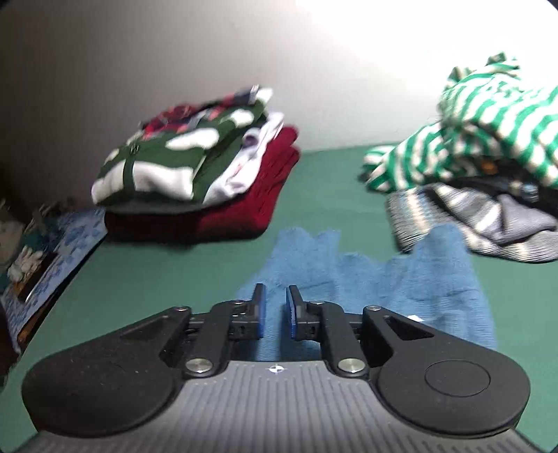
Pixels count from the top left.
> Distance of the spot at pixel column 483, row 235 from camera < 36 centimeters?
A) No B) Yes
B)
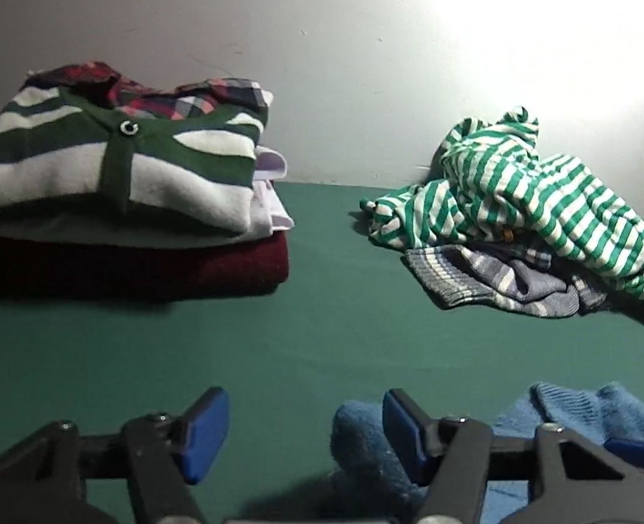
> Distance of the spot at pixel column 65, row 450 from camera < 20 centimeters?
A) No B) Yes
B)
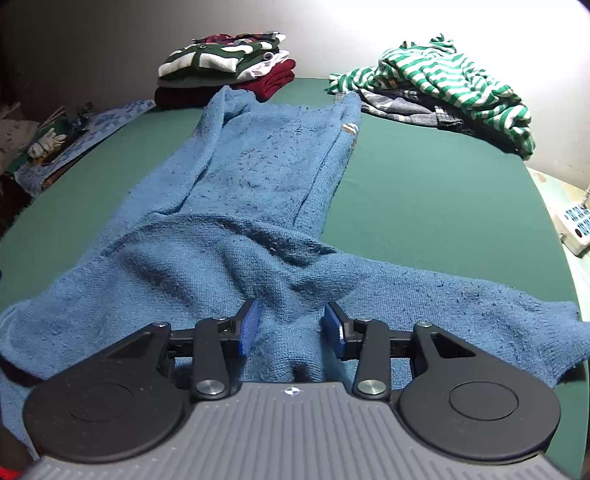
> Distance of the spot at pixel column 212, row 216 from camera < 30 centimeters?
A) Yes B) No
A)
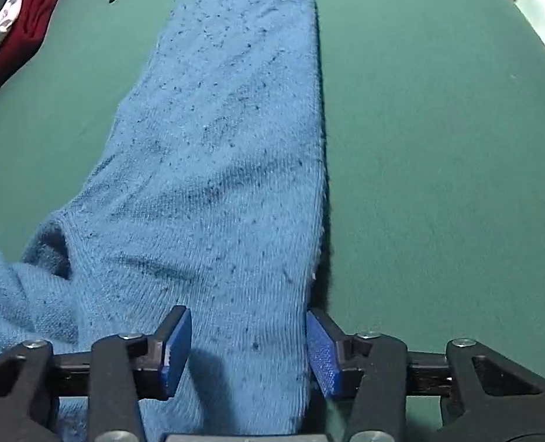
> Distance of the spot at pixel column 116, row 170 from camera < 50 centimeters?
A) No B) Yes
B)
